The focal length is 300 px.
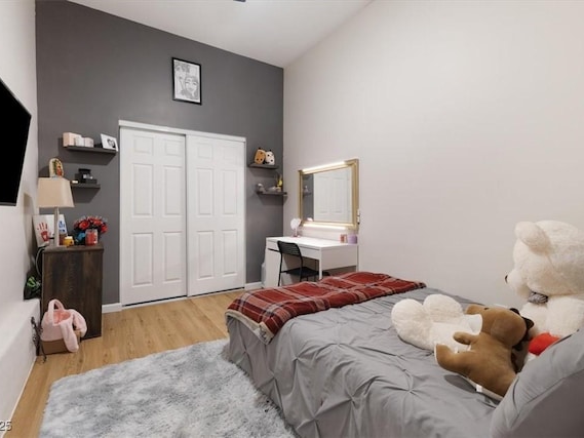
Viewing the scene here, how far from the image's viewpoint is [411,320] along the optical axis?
1.45 metres

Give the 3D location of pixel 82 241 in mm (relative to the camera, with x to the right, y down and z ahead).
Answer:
(-1927, 207, 2647)

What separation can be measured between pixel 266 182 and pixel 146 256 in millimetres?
1812

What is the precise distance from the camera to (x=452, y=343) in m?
1.30

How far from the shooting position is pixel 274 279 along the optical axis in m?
3.50

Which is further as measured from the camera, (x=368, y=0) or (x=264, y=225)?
(x=264, y=225)

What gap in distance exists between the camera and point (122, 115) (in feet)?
10.2

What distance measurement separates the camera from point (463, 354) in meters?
1.09

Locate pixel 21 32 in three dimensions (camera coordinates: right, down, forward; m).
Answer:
(-2.09, -1.44, 2.20)

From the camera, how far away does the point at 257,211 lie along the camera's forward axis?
406 cm

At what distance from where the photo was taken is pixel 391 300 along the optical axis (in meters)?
2.01

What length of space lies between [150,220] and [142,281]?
0.70 metres

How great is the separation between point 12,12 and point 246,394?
2982mm

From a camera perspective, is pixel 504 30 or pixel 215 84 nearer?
pixel 504 30

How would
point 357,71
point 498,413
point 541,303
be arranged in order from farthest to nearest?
point 357,71 > point 541,303 > point 498,413

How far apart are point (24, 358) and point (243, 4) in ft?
11.1

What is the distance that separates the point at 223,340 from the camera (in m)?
2.46

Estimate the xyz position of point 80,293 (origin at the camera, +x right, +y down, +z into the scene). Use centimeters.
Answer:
(-177, 63, 241)

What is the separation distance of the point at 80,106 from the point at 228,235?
209cm

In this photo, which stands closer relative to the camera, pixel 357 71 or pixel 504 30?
pixel 504 30

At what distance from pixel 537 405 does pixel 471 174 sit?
1779 millimetres

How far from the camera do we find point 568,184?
1.71m

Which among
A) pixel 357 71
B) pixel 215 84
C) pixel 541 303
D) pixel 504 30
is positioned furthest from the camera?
pixel 215 84
